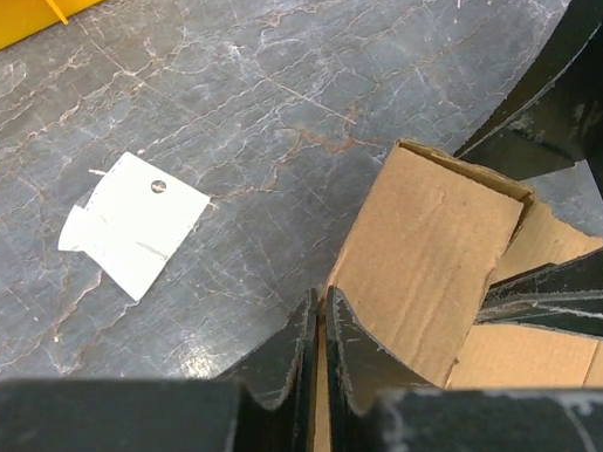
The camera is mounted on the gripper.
In the actual world, the surface at <19, 161> is how far from the surface at <182, 108>? Answer: The 3D distance between the surface at <19, 161> and the surface at <182, 108> comes to 87 millimeters.
Range to the surface at <66, 67>? Answer: From the lens, the surface at <66, 67> is about 257 millimeters away.
Work out how far the surface at <64, 9> is from the camera's viewpoint. Answer: Judging by eye, the surface at <64, 9> is 251 millimeters from the camera.
Guess how far the surface at <15, 42> is from the lens. Answer: From the viewpoint of this photo, the surface at <15, 42> is 258 millimeters away.
Depth of the surface at <182, 108> from the viewer? Answer: The surface at <182, 108> has a depth from the camera of 255 millimeters.
Could you work out the distance between the surface at <15, 42> and the surface at <64, 9>? Answer: The distance of the surface at <15, 42> from the surface at <64, 9> is about 34 millimeters.
